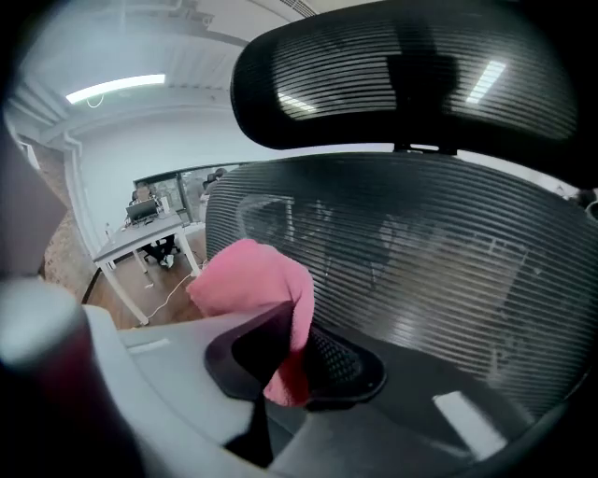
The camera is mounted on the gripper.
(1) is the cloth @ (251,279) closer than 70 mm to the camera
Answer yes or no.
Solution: no
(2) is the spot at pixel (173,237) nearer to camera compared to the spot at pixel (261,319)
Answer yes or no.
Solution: no
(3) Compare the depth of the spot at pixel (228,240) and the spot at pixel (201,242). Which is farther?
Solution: the spot at pixel (201,242)
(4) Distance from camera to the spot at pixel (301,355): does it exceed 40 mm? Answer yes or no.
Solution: yes
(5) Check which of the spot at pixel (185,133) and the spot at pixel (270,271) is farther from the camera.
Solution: the spot at pixel (185,133)
